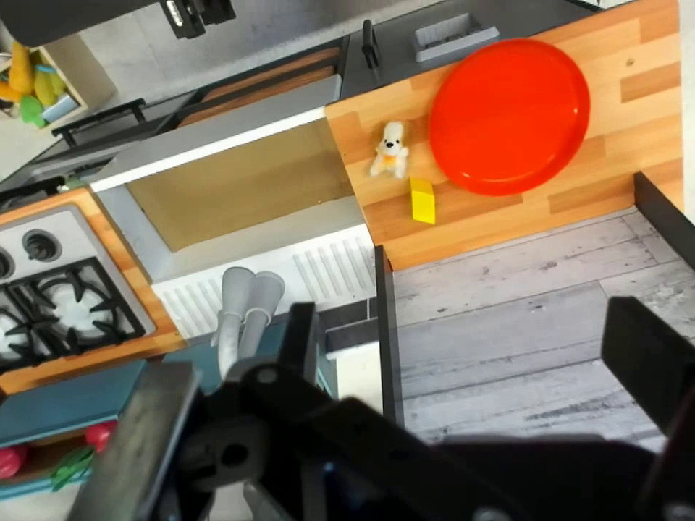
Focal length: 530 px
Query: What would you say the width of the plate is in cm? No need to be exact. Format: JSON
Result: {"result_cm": 18}
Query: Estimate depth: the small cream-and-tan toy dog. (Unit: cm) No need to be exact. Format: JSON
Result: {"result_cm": 63}
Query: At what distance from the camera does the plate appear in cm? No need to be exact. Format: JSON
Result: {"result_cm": 60}
